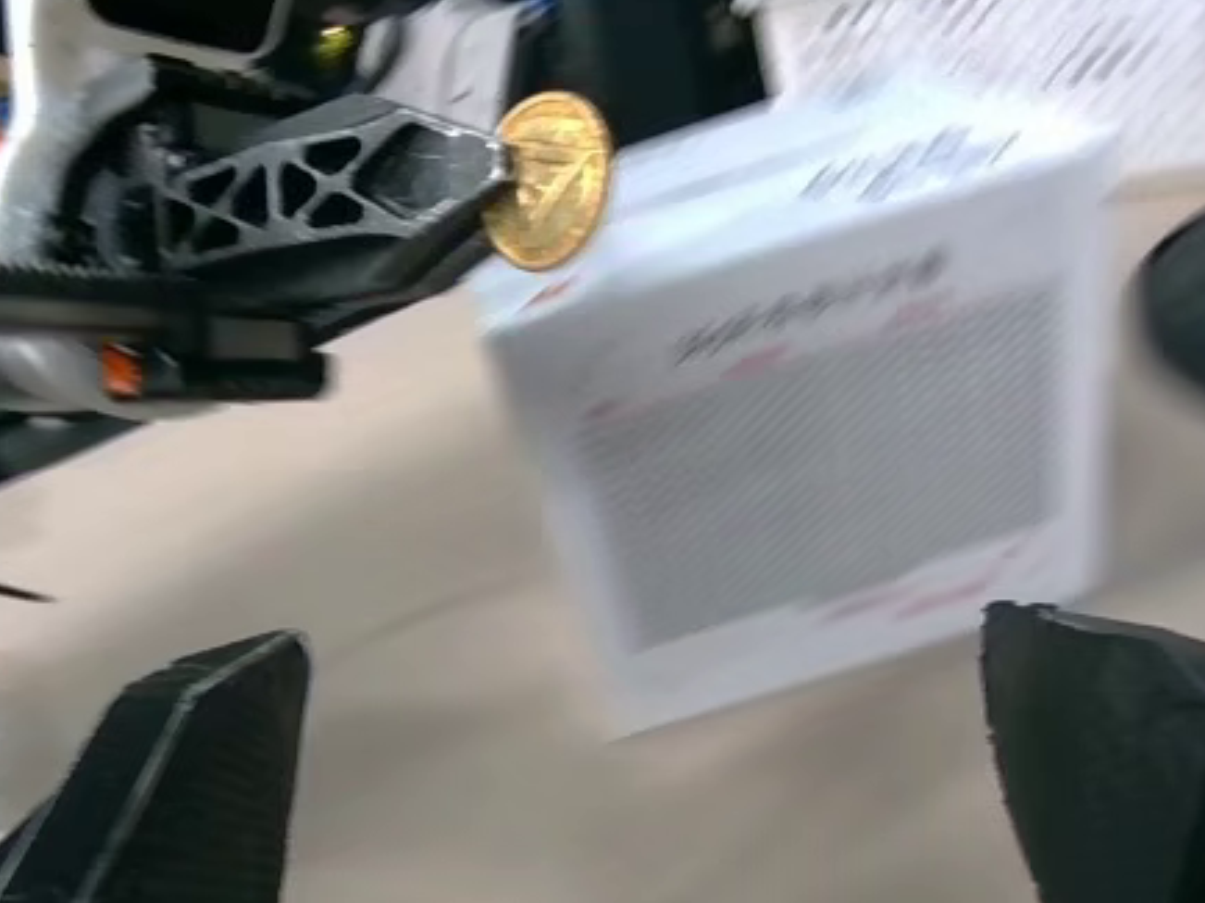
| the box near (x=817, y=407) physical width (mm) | 165 |
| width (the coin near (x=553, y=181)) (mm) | 15 |
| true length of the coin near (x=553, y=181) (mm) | 26 |
